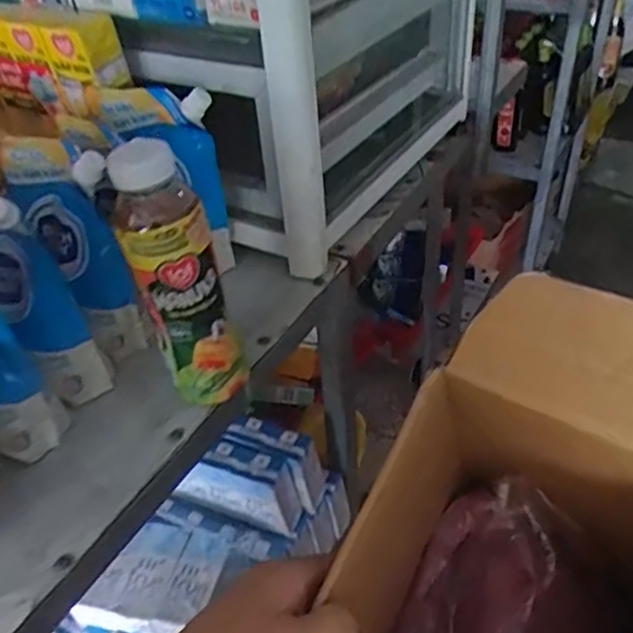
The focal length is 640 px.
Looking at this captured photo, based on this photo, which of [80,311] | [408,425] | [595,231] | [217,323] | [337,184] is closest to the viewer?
[408,425]

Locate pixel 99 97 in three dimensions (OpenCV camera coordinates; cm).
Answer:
(-18.6, -18.8, 54.8)

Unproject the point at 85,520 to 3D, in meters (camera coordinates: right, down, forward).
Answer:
(-0.160, 0.141, 0.442)

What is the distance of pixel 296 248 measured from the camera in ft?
1.971

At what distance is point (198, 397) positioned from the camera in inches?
19.45

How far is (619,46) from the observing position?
1.892 meters

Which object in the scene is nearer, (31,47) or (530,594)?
(530,594)

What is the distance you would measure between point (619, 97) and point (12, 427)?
2.118m

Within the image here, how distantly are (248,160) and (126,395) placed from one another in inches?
9.29

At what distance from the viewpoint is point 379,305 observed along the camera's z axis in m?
1.120

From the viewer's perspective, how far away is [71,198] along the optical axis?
0.475 metres

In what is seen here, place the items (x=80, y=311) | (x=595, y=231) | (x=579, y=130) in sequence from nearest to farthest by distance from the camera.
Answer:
(x=80, y=311), (x=579, y=130), (x=595, y=231)

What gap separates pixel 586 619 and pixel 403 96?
559mm

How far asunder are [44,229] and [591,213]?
220.3 cm

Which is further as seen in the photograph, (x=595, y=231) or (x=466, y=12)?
(x=595, y=231)

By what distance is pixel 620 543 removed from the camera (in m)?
0.439

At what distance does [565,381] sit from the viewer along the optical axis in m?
0.357

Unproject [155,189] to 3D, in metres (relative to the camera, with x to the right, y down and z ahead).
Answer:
(-0.100, -0.079, 0.397)

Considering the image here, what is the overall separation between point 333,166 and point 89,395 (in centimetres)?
30.4

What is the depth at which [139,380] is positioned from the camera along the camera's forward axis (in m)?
0.552

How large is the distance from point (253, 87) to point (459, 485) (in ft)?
1.179

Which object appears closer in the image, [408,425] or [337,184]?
[408,425]

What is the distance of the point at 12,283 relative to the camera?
18.87 inches
